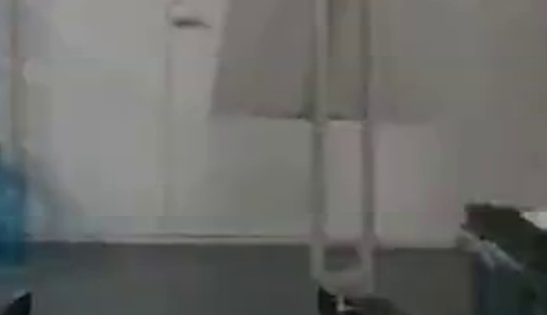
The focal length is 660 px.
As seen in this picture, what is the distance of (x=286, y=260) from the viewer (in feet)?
10.085

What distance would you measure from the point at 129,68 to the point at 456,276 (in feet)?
5.661

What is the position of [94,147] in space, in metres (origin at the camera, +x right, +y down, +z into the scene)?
(-0.890, -0.049, 3.162)

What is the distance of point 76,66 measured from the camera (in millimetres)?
3121

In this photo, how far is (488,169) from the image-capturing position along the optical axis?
332.7 cm

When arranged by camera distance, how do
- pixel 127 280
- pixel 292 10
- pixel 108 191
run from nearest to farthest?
pixel 292 10 < pixel 127 280 < pixel 108 191

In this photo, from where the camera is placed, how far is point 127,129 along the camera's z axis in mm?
3182

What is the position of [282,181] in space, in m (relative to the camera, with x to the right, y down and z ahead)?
(0.029, 0.116, 3.304)

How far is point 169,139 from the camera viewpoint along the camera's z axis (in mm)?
3217

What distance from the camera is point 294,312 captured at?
7.498 feet

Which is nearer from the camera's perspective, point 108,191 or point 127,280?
point 127,280

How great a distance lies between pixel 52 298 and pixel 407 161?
177.7cm

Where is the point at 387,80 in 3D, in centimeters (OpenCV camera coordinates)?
(23.1, -16.4, 145.4)

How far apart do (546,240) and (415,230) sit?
1.914 meters

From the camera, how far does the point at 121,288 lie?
248.9cm

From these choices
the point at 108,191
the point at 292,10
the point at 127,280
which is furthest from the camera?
the point at 108,191

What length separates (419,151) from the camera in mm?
3257

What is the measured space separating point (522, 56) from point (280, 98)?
2247 millimetres

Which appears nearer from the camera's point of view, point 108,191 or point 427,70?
point 427,70

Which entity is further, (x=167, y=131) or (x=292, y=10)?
(x=167, y=131)

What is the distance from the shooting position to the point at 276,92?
1383 mm

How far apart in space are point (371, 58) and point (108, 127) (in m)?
2.036

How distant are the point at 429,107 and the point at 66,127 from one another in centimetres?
211.4
